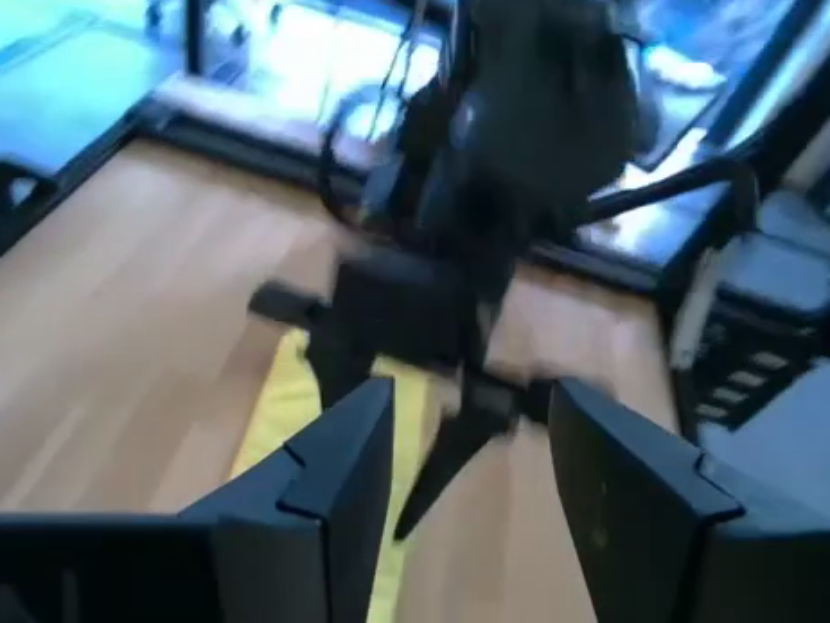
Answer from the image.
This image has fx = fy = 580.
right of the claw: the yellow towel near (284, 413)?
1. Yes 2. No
2.

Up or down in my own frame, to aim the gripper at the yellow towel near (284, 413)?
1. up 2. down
2.

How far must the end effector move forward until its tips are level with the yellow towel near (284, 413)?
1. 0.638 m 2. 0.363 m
2.

